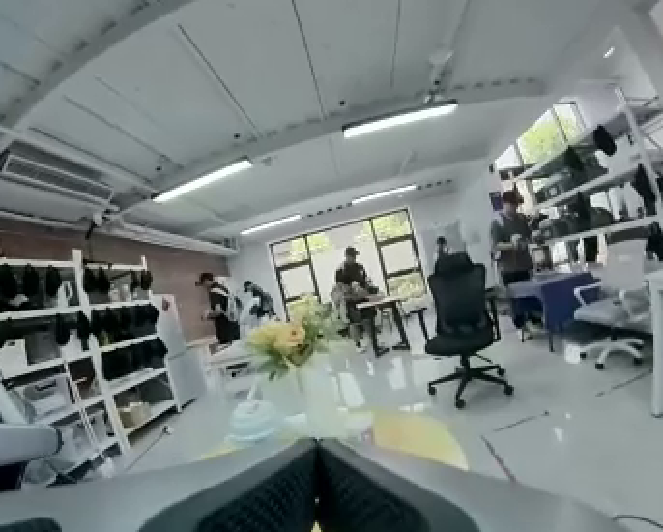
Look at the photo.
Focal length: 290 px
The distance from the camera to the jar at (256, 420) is 0.43 m.
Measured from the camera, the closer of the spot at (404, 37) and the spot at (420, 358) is the spot at (404, 37).
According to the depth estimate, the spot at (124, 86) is 1.77 m from the camera.
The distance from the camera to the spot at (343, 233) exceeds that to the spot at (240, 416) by 4.70 m.
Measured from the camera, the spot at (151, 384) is 3.02 m away.
